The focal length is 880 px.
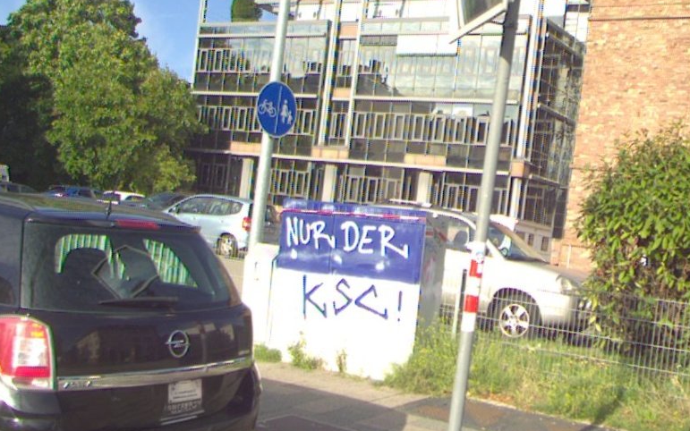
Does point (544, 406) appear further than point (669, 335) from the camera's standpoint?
No

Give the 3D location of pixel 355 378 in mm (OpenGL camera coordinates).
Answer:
(117, -1515, -8458)

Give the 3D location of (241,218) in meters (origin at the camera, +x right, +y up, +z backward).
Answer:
(-2.54, -0.11, -22.44)

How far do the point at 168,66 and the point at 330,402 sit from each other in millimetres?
52489

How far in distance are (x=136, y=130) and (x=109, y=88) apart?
105 inches

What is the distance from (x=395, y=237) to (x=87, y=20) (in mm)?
55244

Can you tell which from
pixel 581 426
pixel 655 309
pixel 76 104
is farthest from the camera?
pixel 76 104

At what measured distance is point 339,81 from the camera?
57.2 metres

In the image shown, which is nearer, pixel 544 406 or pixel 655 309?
pixel 544 406

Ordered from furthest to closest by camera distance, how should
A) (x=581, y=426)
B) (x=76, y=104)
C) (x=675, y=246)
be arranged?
(x=76, y=104)
(x=675, y=246)
(x=581, y=426)

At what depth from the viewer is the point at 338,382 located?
27.1 ft

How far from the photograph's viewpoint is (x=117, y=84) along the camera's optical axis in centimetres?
5295

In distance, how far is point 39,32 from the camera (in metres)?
59.6

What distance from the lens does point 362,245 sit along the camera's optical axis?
28.6 feet

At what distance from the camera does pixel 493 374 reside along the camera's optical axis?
8.21 meters

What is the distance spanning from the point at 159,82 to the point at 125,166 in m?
6.85

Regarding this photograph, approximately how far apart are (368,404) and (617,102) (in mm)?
41099

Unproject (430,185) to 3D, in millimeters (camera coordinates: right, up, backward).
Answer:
(5097, 1674, -51627)

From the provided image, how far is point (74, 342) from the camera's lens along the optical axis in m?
3.71

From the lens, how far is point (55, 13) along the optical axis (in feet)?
198

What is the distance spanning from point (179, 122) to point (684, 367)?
163 ft

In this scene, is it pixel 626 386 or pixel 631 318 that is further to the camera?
pixel 631 318

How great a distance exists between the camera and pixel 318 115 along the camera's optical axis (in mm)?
56705
